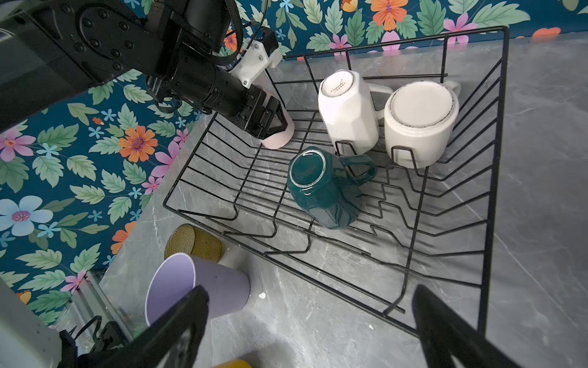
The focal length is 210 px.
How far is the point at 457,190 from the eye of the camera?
0.295 metres

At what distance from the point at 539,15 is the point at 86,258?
3.628ft

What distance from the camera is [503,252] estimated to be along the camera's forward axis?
0.249 metres

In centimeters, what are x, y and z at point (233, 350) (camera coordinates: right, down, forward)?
(-11.4, 25.8, 33.2)

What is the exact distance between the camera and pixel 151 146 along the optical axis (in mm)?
645

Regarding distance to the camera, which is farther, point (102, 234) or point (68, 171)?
point (102, 234)

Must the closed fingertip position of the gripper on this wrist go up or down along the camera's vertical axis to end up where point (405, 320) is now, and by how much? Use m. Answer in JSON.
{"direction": "down", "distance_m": 0.116}

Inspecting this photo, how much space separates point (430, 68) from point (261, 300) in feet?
1.653

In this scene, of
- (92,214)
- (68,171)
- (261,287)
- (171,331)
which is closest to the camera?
(171,331)

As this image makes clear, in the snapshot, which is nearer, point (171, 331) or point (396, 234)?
point (171, 331)

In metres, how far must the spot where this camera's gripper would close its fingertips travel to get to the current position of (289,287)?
0.268

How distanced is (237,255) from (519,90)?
541 millimetres

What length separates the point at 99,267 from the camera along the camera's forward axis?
59.9cm

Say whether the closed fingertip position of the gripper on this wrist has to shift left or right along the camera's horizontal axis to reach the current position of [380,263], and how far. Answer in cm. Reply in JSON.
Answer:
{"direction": "right", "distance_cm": 10.8}

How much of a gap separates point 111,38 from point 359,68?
1.436 ft

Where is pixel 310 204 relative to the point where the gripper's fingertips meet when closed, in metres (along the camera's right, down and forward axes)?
(0.008, -0.023, 0.150)

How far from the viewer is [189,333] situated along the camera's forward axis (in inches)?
3.57

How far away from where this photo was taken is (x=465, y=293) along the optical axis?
0.814 ft

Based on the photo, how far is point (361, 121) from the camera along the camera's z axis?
0.951ft

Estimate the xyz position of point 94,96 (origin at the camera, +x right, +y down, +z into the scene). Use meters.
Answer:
(-0.533, -0.196, 0.523)

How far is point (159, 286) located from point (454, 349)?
1.143 feet

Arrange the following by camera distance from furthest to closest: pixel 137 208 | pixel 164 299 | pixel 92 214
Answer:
pixel 137 208, pixel 92 214, pixel 164 299

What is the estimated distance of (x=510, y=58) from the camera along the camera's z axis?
34.2 cm

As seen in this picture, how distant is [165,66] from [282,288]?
1.074ft

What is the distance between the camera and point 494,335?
22.4cm

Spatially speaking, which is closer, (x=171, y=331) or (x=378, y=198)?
(x=171, y=331)

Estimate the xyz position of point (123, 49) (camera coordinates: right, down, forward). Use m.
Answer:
(-0.167, -0.111, 0.190)
